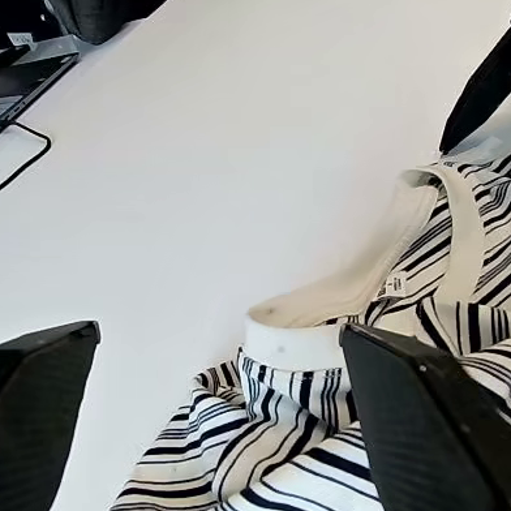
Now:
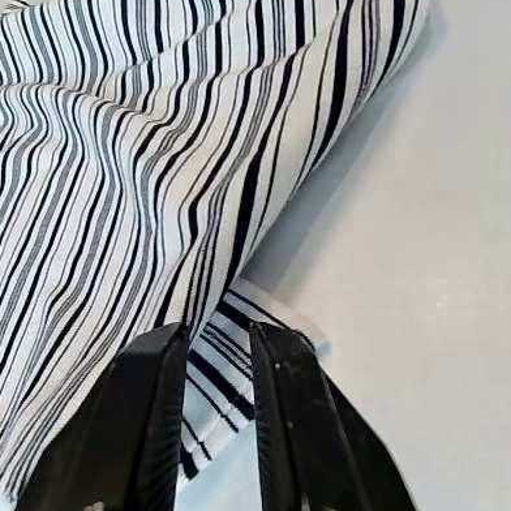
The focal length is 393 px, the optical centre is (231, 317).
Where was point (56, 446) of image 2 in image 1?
on the gripper
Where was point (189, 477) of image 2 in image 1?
out of view
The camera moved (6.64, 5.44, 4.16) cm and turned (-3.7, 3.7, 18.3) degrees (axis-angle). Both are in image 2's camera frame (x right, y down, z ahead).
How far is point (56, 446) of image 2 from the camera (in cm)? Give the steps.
Match in image 1: it moves with the camera, so can't triangulate
Depth by eye ≈ 6.1 cm
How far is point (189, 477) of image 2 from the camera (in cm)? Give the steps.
Match in image 1: out of view, so can't triangulate
Depth by eye ≈ 13.1 cm
